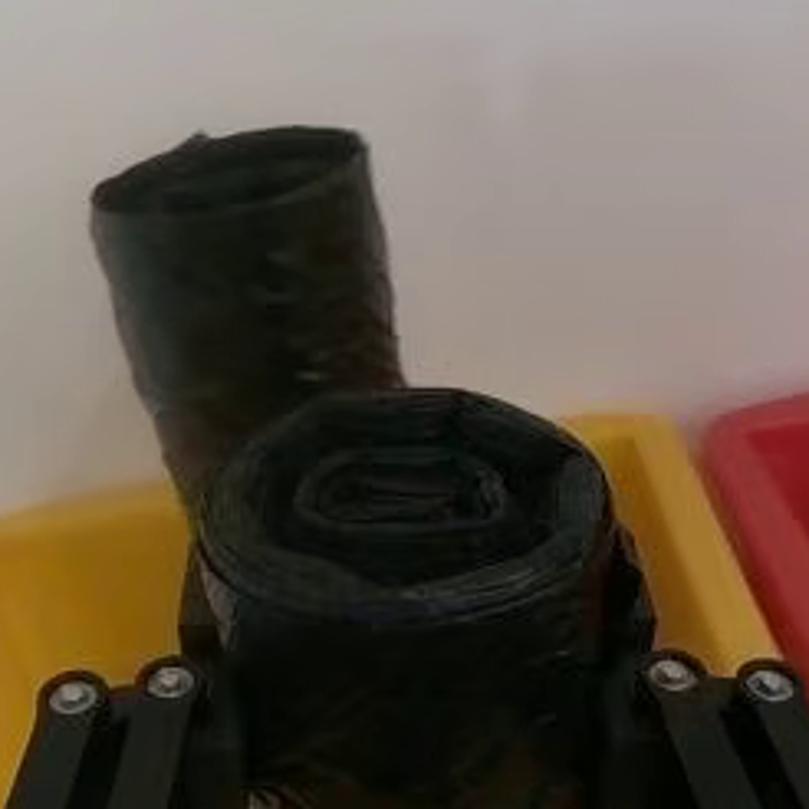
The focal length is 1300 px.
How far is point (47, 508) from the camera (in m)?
0.359
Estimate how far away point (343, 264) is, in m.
0.230
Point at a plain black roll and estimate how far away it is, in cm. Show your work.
Location: (258, 287)
Edges: (119, 340), (388, 263)
Size in the image = √((388 − 119)² + (340 − 263)²) = 280 px
True size ≈ 5.2 cm
Distance from the camera = focal length × true size / size in the image = 1300 × 5.2 / 280 = 24.1 cm
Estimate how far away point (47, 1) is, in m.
0.286
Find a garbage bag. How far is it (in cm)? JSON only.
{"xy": [389, 570], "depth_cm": 15.9}
